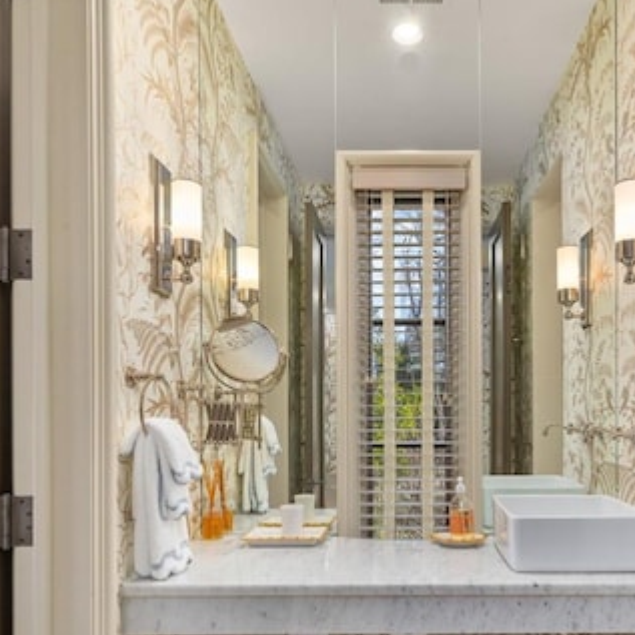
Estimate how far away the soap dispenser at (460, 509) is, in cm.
206.7
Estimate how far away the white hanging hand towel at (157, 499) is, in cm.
158.1
